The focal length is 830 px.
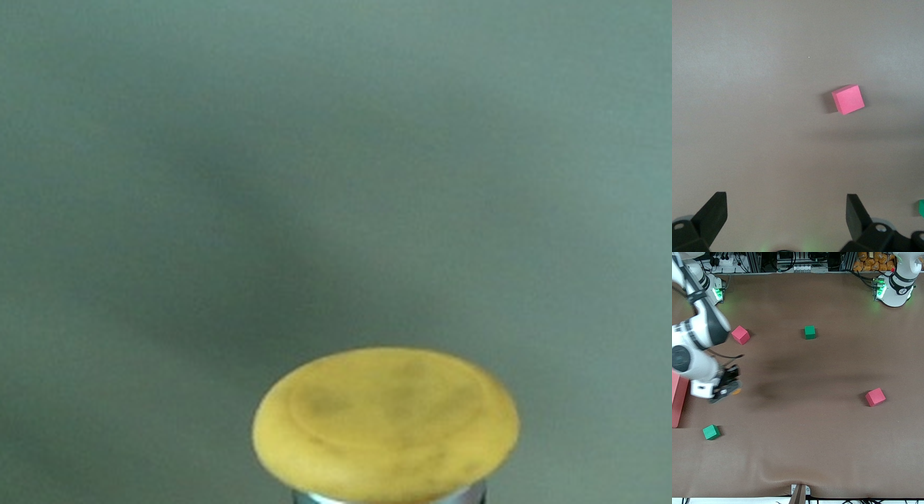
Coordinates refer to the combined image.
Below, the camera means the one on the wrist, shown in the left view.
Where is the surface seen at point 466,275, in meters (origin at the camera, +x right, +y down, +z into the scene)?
(0.048, 0.009, 0.299)

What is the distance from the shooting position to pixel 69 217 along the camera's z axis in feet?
1.120

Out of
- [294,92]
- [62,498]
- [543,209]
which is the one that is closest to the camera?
[543,209]

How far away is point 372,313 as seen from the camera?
31.1 cm

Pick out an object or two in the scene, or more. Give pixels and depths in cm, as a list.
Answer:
- button [388, 500]: 11.0 cm

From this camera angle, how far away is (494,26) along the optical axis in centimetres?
28.6

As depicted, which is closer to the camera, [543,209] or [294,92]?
[543,209]

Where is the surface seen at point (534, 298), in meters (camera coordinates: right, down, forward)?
(0.072, 0.017, 0.293)

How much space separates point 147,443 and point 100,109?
13.3 centimetres

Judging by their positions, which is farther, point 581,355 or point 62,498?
point 62,498

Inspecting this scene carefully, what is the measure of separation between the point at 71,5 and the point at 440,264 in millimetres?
165

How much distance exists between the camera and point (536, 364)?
0.296m

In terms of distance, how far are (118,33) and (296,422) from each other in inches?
9.39

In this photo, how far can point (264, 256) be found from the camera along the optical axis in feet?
1.052

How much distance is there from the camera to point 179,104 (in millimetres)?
322

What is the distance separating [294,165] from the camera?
1.025 ft

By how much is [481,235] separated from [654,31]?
0.089 metres

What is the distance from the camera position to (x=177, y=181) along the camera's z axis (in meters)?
0.326
